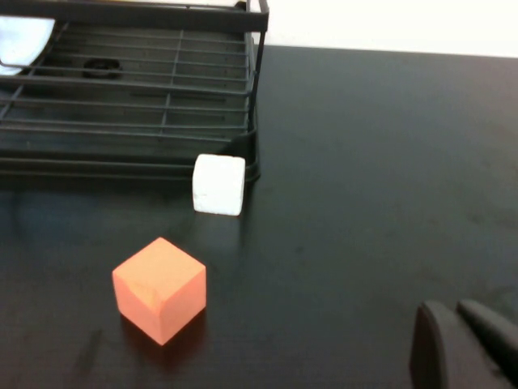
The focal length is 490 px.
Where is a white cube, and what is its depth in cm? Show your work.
Location: (219, 185)
Opposite edges: (215, 213), (221, 156)
Size in the image = sqrt((221 - 215)^2 + (213 - 156)^2) = 57 px
Real size ≈ 4.5 cm
Distance from the camera = focal length * real size / size in the image = 490 * 4.5 / 57 = 38.7 cm
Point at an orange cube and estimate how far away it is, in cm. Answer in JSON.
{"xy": [159, 288], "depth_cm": 27.7}
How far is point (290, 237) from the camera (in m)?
0.370
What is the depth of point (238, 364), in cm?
28.9
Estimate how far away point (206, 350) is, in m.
0.293
